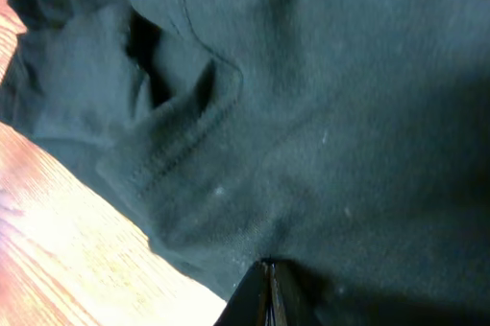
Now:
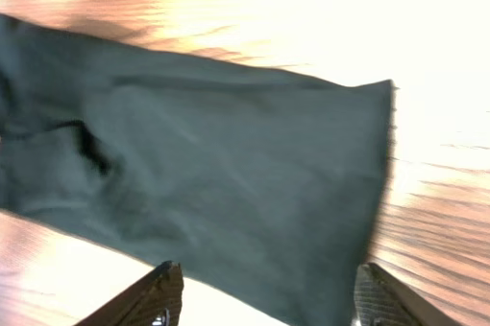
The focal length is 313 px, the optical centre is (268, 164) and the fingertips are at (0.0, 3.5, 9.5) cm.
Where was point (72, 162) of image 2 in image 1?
[113, 69]
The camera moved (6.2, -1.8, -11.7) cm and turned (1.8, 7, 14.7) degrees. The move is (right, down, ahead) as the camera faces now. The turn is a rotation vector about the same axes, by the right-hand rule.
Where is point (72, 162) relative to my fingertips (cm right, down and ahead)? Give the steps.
In image 1: (113, 69)
Lens distortion: small
Corrected for the turn = (113, 69) rotated by (-1.8, -7, -14.7) degrees = (44, 123)
Shift in y = 123 - 162 = -39 px
Pixels from centre = 123 - 164 = -41 px
Depth = (focal length × move down - pixels from centre × move ahead) / shift = (313 × (-1.8) - (-41) × (-11.7)) / (-39) = (-563.4 - 479.7) / (-39) = -1043.1 / (-39) = 26.7 cm
Right of the camera ≈ -16.9 cm
Down from the camera ≈ -0.2 cm
Offset = (right, down, depth) - fingertips = (-16.9, -0.2, 26.7) - (0.0, 3.5, 9.5) = (-16.9, -3.7, 17.2) cm
Would closing now pinch that exact spot? no
